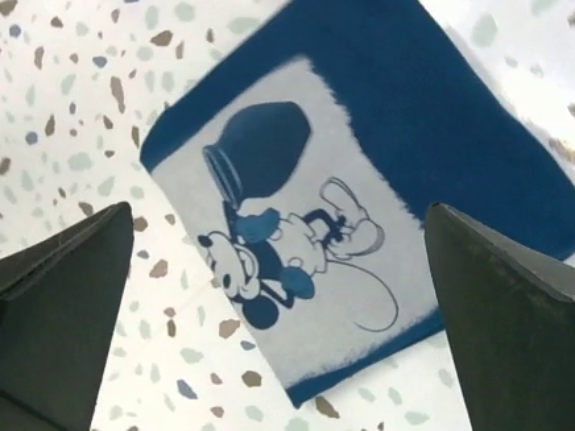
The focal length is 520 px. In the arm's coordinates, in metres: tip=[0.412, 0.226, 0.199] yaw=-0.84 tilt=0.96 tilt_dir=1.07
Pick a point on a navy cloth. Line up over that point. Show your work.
Navy cloth: at (434, 139)
Going straight down, the gripper lands at: (401, 188)
Error right in the image ≈ 0.019 m
Error up in the image ≈ 0.029 m
Image right, in the arm's axes = (cos(yaw), sin(yaw)) = (cos(-0.84), sin(-0.84)) = (0.667, -0.745)
Image up, in the arm's axes = (-sin(yaw), cos(yaw)) = (0.745, 0.667)
Move = error right × image right + error up × image up = 0.019 × (0.667, -0.745) + 0.029 × (0.745, 0.667) = (0.034, 0.005) m
Target = tip + move = (0.412, 0.226) + (0.034, 0.005) = (0.446, 0.231) m
Length of the move = √(0.034² + 0.005²) = 0.034 m
Lined up to begin with (within 0.02 m)? 0.034 ≥ 0.02, so no
